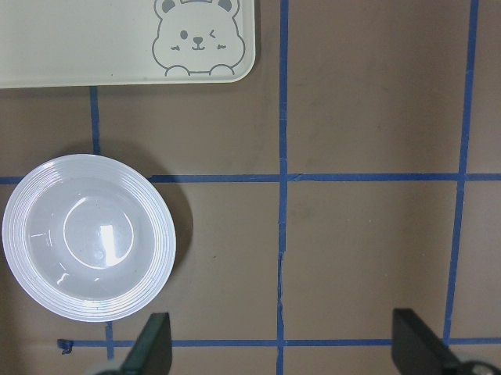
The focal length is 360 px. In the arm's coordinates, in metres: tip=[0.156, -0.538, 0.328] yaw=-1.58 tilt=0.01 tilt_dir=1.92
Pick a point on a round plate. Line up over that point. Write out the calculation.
Round plate: at (89, 236)
Where the gripper would land: (264, 207)
Offset right in the picture ≈ -0.238 m
Offset up in the picture ≈ -0.035 m
Picture right, in the arm's axes = (cos(yaw), sin(yaw)) = (cos(-1.58), sin(-1.58)) = (-0.009, -1.000)
Picture up, in the arm's axes = (-sin(yaw), cos(yaw)) = (1.000, -0.009)
Move = offset right * picture right + offset up * picture up = -0.238 * (-0.009, -1.000) + (-0.035) * (1.000, -0.009) = (-0.033, 0.238) m
Target = tip + move = (0.156, -0.538) + (-0.033, 0.238) = (0.123, -0.300) m
Distance to move = sqrt((-0.033)^2 + 0.238^2) = 0.240 m
Lined up before the move (within 0.02 m)? 0.240 >= 0.02, so no
